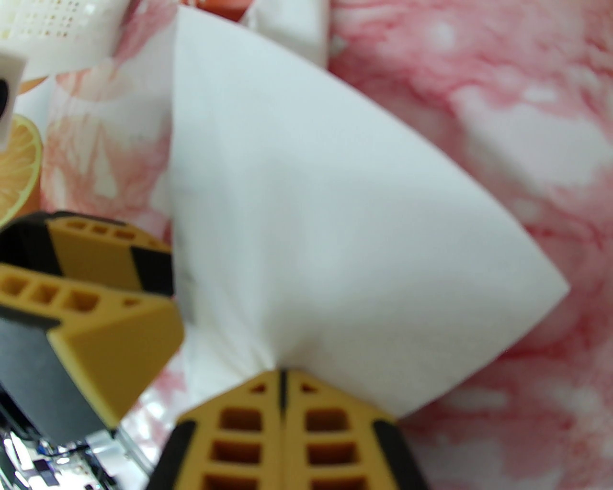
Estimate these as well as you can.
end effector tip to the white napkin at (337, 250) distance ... 5.0 cm
